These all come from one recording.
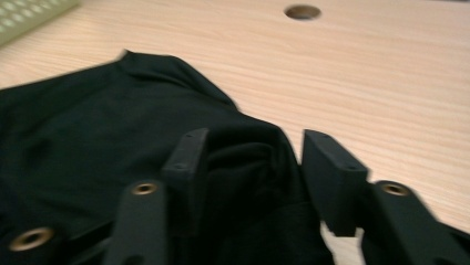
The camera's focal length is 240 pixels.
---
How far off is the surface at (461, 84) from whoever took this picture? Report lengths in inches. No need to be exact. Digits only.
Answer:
9
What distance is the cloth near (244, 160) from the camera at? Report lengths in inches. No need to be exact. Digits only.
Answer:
7
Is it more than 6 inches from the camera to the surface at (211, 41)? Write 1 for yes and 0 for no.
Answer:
1
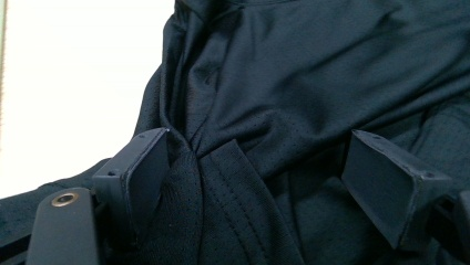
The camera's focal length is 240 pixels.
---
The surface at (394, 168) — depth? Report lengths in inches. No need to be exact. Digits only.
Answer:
3
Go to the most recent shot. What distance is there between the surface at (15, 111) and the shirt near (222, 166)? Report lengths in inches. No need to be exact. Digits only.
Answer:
6
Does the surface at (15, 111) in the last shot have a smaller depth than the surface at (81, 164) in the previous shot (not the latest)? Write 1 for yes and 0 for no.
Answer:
1
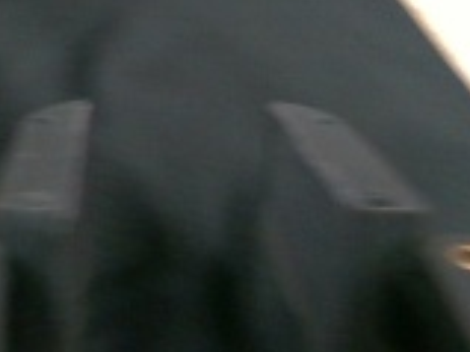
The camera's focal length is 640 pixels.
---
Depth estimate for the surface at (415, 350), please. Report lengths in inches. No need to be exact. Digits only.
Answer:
3
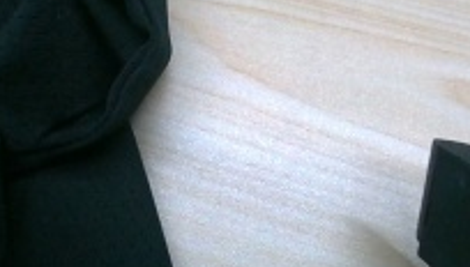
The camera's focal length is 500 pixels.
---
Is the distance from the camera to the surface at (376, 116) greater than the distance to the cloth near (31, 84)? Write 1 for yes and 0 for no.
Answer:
1
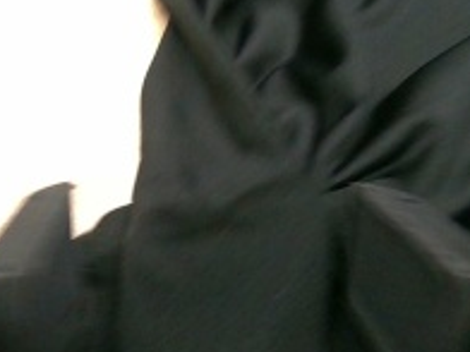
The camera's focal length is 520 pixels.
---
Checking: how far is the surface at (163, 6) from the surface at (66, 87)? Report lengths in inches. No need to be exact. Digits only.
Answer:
2
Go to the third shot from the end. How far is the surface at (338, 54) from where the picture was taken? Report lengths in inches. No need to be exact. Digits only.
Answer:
8
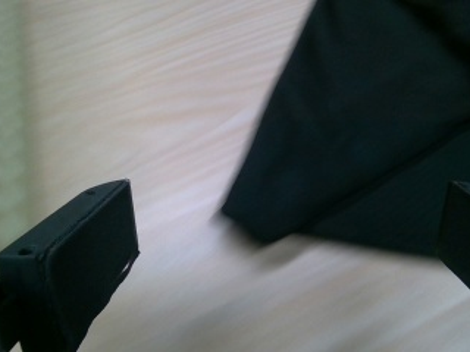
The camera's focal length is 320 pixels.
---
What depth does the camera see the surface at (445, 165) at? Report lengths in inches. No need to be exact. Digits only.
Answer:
6
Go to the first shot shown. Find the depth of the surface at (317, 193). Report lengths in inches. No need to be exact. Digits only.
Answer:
3
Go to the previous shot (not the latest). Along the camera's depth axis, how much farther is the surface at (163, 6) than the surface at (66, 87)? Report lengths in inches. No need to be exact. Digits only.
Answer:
1
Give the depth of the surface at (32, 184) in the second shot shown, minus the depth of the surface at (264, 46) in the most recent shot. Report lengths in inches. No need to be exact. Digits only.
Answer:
-4
